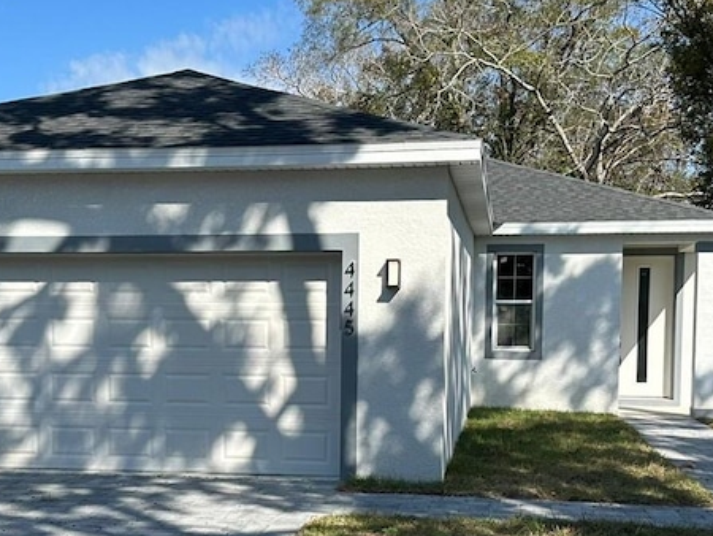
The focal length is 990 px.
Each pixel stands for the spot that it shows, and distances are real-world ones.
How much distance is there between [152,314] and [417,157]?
2.74 metres

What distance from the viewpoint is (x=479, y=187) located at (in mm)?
9818

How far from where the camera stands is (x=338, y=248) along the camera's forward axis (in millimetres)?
8544

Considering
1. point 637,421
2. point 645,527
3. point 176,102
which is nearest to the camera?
point 645,527

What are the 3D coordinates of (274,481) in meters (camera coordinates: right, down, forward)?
(-0.72, 1.87, 8.53)

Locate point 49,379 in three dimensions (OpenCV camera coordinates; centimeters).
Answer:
(-283, 102, 889)

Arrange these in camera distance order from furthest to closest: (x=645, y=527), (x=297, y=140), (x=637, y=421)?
(x=637, y=421) > (x=297, y=140) > (x=645, y=527)

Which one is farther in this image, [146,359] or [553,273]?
[553,273]

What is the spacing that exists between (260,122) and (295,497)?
3433 millimetres

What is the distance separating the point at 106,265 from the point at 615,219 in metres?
7.79

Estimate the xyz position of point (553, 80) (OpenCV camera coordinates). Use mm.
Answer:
(5513, -5227, 29336)

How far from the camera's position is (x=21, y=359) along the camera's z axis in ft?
29.2

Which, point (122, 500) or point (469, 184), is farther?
point (469, 184)

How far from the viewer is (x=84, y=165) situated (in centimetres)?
846

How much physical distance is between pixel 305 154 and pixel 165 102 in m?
2.49

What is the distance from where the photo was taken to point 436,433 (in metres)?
8.43

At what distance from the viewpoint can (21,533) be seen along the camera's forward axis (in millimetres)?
6363

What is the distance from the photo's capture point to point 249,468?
8766mm

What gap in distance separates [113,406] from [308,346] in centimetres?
188

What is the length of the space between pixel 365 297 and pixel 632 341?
865 cm

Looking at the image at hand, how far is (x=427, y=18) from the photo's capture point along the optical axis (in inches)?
1206

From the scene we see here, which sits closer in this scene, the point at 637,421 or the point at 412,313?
the point at 412,313

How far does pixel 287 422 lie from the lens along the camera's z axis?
874cm
